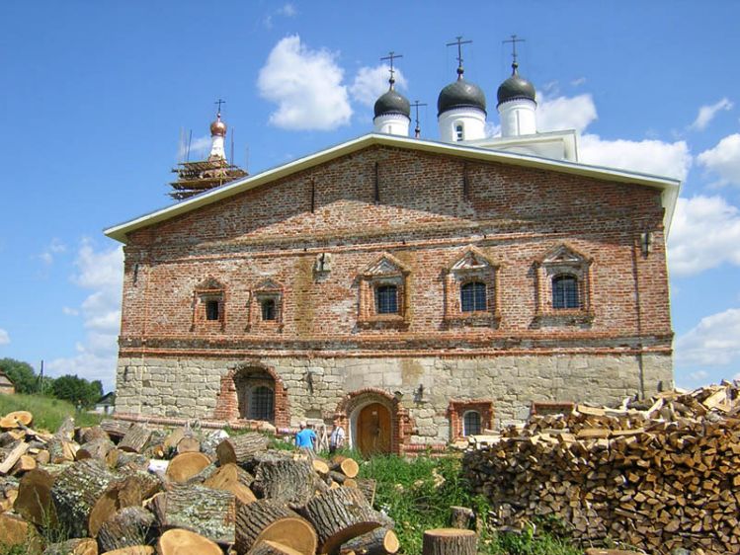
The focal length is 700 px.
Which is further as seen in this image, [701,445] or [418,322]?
[418,322]

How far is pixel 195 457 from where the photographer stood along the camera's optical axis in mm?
9834

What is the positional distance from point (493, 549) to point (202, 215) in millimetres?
11385

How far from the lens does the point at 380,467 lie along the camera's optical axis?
10680 mm

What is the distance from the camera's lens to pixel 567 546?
27.3 feet

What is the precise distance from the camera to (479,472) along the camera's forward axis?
9540mm

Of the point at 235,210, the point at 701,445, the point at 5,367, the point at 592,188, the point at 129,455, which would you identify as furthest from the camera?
the point at 5,367

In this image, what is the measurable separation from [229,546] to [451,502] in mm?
3323

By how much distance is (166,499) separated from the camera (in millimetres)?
7413

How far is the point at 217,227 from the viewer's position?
1690cm

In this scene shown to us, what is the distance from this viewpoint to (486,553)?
8.13 m

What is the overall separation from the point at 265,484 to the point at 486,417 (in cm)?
657

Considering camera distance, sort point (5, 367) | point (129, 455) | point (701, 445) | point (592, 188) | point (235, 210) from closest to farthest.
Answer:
1. point (701, 445)
2. point (129, 455)
3. point (592, 188)
4. point (235, 210)
5. point (5, 367)

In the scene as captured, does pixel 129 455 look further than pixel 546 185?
No

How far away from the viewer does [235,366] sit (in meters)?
16.0

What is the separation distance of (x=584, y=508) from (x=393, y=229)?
26.9 feet

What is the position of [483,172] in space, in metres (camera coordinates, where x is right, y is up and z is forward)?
(2.43, 2.25, 15.06)

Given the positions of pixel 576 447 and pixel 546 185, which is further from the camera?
pixel 546 185

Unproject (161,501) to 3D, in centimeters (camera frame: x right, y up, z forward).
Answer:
(-220, -236, 743)

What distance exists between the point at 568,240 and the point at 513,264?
46.9 inches

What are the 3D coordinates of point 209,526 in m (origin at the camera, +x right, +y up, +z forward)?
(-1.65, -2.57, 7.25)

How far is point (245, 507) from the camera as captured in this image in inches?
292

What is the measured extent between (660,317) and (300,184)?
829 cm
